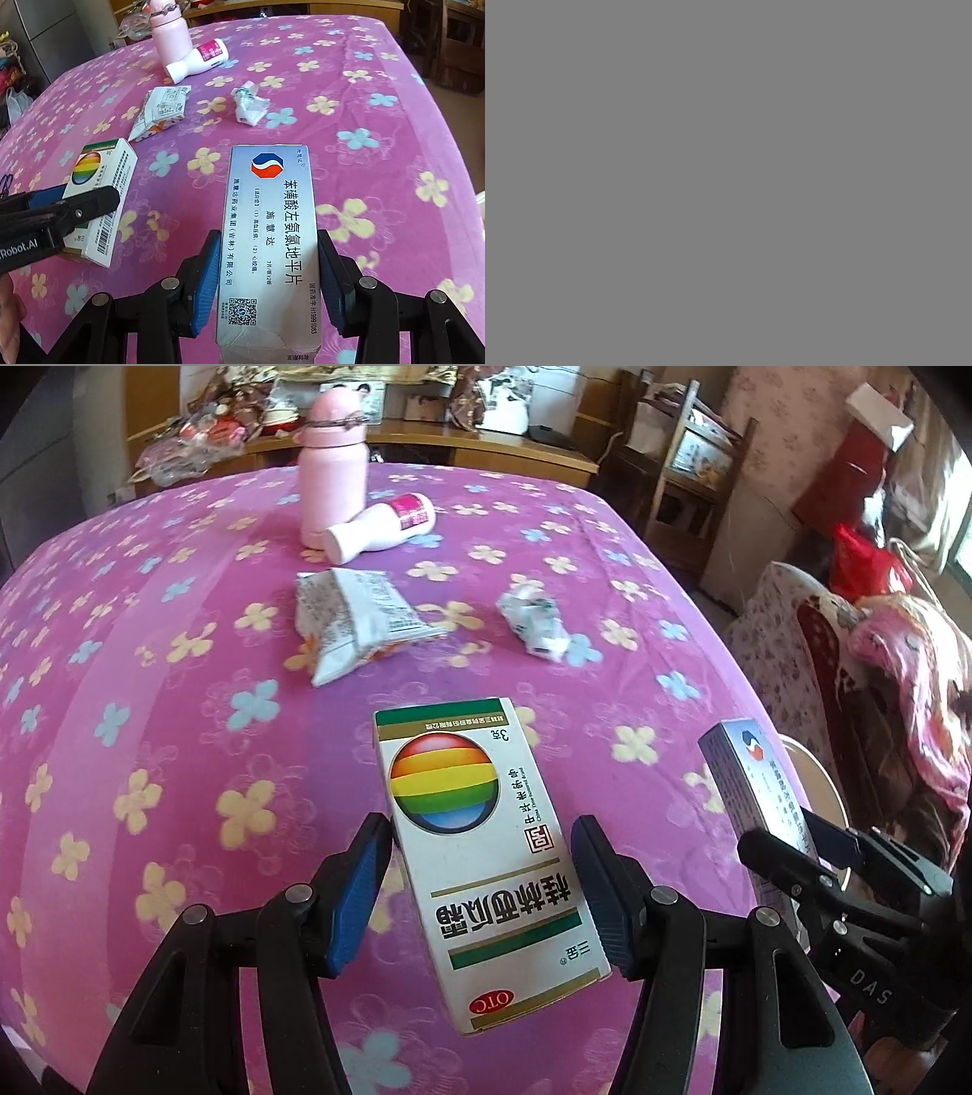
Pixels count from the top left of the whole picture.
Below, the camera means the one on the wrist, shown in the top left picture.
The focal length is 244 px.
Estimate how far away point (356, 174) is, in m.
0.216
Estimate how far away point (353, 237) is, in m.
0.178
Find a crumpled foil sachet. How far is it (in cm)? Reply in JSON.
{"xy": [161, 112], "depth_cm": 28.2}
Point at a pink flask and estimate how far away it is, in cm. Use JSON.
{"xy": [169, 30], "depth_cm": 34.9}
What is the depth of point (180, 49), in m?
0.382
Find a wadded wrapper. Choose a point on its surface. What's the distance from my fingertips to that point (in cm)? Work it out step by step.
Where the fingertips would meet: at (265, 242), depth ≈ 12.9 cm
Wadded wrapper: at (250, 104), depth ≈ 27.0 cm
Forward = object depth - fingertip depth = 27.0 - 12.9 = 14.1 cm
Right of the fingertips ≈ -1.7 cm
Down from the fingertips ≈ -11.7 cm
Straight-line distance = √(forward² + right² + down²) = √(14.1² + (-1.7)² + (-11.7)²) = 18.4 cm
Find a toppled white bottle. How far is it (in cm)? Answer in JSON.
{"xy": [199, 59], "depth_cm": 37.7}
